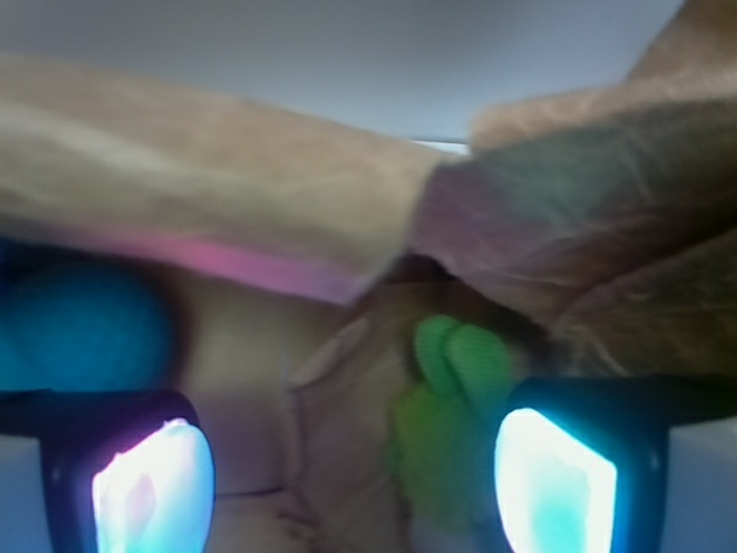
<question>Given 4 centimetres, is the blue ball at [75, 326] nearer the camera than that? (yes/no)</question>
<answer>No.</answer>
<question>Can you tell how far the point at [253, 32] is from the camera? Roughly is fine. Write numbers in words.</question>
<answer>Thirteen centimetres.</answer>
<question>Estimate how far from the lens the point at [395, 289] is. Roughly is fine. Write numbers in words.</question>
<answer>Thirteen centimetres.</answer>
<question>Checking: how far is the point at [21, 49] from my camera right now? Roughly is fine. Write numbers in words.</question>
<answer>Eleven centimetres.</answer>
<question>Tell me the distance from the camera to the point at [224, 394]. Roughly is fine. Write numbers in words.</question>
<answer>Eleven centimetres.</answer>
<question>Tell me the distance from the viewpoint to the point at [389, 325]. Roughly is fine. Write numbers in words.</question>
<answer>Thirteen centimetres.</answer>
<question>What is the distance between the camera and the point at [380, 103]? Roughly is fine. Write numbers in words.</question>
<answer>Fourteen centimetres.</answer>
